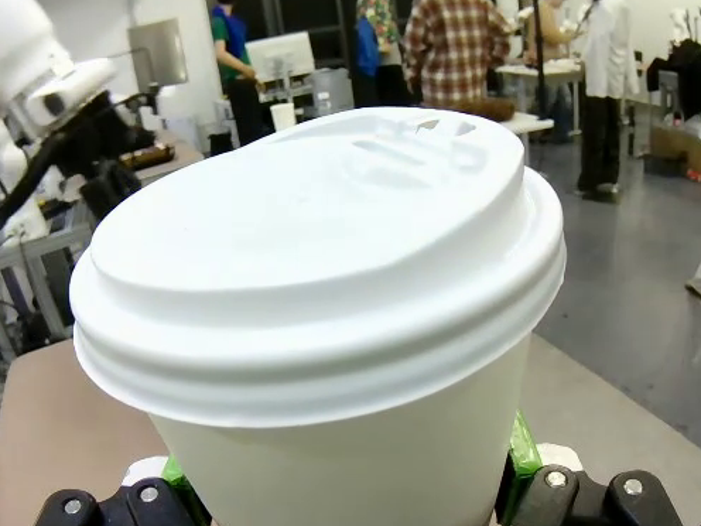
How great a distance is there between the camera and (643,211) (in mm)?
3213

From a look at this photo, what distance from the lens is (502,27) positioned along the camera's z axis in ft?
7.798

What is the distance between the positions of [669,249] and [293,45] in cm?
369.2

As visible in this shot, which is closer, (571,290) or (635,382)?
(635,382)

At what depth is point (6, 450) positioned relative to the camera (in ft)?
1.923

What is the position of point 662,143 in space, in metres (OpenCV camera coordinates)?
(2.845, -1.089, 3.995)

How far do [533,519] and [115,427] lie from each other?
67.1 cm

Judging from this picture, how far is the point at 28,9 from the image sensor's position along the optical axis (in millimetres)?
397

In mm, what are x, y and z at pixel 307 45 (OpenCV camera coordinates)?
(-401, -2117, 4697)

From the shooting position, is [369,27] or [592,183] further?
[369,27]

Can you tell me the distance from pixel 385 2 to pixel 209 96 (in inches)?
104.43

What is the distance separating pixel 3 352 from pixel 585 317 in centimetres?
275.7

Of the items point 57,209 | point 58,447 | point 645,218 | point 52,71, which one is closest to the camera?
point 52,71

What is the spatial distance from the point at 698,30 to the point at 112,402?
5.771 metres

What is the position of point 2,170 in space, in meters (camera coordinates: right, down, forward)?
(-1.365, -0.374, 1.674)

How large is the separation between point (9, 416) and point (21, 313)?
1923 mm

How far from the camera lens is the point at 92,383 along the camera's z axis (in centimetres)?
72.0

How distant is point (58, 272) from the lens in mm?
2113

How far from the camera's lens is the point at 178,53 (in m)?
5.464

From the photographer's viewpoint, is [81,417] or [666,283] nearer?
[81,417]

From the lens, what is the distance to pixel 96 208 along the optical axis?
1.505 ft

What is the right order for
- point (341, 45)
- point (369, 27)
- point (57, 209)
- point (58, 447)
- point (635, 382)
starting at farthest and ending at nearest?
point (341, 45) → point (369, 27) → point (57, 209) → point (635, 382) → point (58, 447)

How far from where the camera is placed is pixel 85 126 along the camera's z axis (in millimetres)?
448
